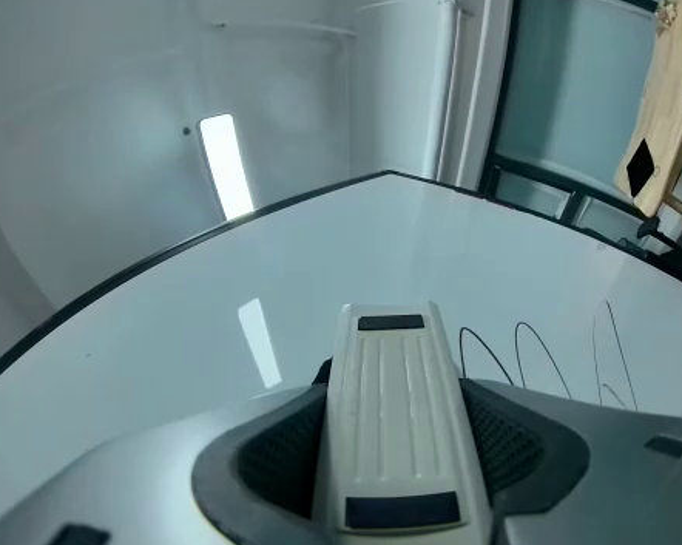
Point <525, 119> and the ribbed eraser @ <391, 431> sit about two hundred fifty-five centimetres from each other.
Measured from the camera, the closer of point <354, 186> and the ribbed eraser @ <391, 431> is the ribbed eraser @ <391, 431>.
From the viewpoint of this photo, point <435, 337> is eleven centimetres away.
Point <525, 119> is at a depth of one hundred forty-six centimetres.
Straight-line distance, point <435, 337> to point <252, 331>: eleven centimetres.
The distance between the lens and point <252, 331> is fourteen centimetres.
